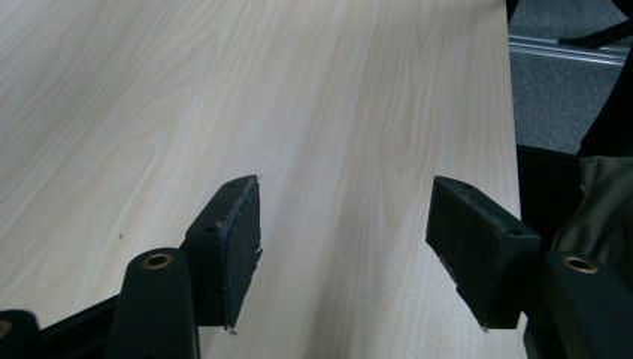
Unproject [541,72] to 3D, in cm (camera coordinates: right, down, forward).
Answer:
(81.4, -38.2, 115.3)

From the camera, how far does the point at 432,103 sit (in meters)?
0.226

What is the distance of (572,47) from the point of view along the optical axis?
1213 millimetres

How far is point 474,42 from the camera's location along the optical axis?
10.10 inches

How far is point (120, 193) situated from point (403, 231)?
0.173m

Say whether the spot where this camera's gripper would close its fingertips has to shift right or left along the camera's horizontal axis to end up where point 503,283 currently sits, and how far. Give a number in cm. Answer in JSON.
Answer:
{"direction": "right", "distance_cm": 3.1}

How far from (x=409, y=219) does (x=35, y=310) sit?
0.206 meters

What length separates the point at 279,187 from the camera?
0.198 metres

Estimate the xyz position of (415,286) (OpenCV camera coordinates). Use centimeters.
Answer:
(5.2, 5.5, 16.5)

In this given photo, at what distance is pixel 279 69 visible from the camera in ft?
0.818

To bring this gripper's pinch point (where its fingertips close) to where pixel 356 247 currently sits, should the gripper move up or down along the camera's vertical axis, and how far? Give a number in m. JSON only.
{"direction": "down", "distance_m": 0.031}

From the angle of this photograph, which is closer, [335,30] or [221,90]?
[221,90]

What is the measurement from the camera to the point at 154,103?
0.775 feet

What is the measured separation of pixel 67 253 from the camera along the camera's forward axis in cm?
18.2

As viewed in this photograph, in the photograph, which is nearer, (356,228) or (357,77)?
(356,228)

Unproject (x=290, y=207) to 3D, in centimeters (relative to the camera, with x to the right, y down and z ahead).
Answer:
(-1.4, 1.7, 19.1)

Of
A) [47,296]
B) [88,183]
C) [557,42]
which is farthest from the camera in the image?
[557,42]

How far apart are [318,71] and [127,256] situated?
0.179 m

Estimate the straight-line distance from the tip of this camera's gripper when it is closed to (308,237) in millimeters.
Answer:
75

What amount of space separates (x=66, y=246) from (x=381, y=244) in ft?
0.589

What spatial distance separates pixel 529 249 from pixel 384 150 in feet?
0.471

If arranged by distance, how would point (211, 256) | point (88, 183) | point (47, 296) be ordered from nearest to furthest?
point (211, 256) → point (47, 296) → point (88, 183)

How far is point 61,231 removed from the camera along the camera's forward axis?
0.620ft

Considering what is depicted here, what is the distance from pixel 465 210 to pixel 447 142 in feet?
0.453

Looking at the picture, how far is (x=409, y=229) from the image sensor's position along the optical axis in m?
0.181

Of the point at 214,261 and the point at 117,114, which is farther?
the point at 117,114

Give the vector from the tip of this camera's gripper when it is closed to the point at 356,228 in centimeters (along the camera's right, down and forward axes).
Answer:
(1.2, 2.1, 7.0)
